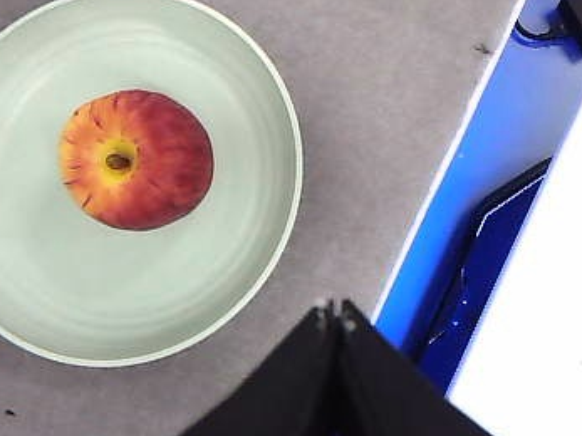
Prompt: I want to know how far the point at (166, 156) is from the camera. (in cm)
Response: The camera is 37.5 cm from the point at (166, 156).

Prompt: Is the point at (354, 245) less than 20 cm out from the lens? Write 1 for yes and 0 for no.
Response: 0

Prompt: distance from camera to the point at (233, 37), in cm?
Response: 40.7 cm or so.

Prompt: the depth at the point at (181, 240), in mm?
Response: Around 416 mm.

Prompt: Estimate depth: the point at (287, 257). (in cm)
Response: Its depth is about 41.2 cm.

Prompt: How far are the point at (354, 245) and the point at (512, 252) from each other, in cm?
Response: Best guess: 8.5 cm.

